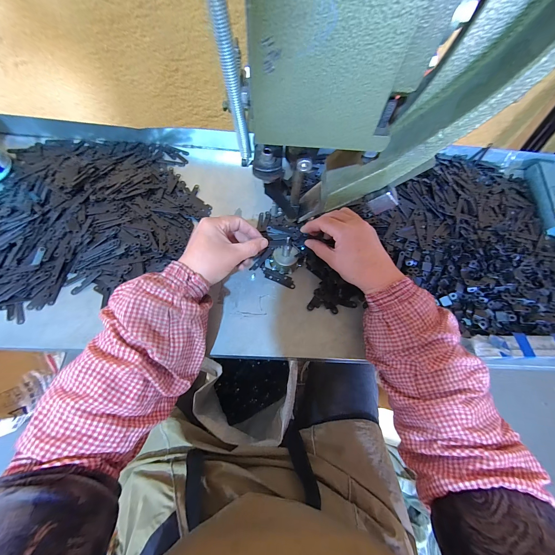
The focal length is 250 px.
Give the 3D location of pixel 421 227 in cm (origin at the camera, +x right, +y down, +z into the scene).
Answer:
(23.8, -8.2, 40.6)

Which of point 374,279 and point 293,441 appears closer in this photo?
point 374,279

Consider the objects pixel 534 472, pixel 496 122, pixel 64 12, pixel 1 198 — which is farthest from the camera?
pixel 496 122

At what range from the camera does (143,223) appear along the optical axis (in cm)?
38.7

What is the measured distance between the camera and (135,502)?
40.9 centimetres

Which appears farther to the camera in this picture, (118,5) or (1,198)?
(118,5)

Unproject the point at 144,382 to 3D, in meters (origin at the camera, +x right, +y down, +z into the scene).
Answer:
(-0.140, 0.110, 0.258)

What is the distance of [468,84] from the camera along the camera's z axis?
15.3 cm

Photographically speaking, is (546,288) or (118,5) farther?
(118,5)

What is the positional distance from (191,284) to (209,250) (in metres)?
0.045

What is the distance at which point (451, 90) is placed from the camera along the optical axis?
0.160m

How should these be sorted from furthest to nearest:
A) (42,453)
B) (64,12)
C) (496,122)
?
(496,122) > (64,12) > (42,453)

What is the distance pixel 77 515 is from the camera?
194 millimetres

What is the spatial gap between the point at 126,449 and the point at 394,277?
0.347 metres

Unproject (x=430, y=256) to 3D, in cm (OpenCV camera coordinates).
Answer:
(23.8, -3.3, 38.3)

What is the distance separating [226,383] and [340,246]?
1.881 ft

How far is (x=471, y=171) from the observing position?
47.0 centimetres

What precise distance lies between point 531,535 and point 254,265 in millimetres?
382

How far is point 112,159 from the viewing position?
0.448m

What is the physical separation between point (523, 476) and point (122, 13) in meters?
1.517

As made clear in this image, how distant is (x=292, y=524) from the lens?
24.5 cm

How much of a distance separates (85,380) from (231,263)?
18.9 cm

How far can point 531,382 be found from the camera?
1144mm
